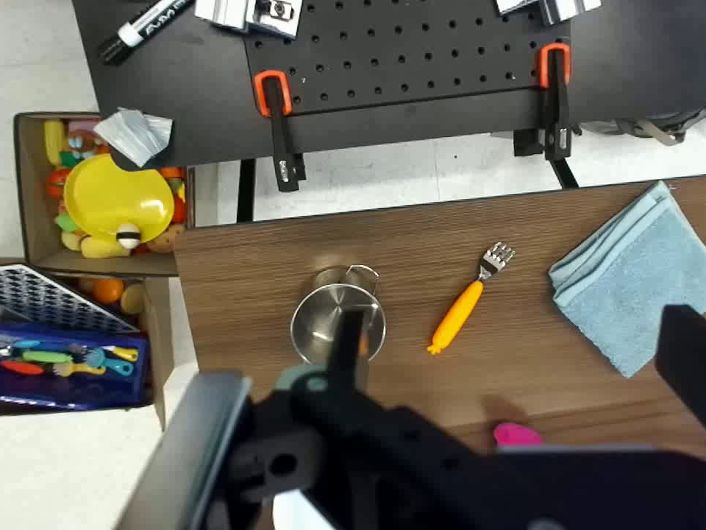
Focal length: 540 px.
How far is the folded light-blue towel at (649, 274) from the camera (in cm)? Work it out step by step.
True size: about 16.5 cm
Endpoints: (579, 331), (697, 236)
Size in pixels = sqrt((697 - 579)^2 + (331 - 236)^2) = 151 px
Distance from the camera = focal length * true size / size in pixels = 540 * 16.5 / 151 = 59.0 cm
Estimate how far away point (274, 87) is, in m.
0.493
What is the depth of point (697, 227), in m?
0.620
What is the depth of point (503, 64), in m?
0.519
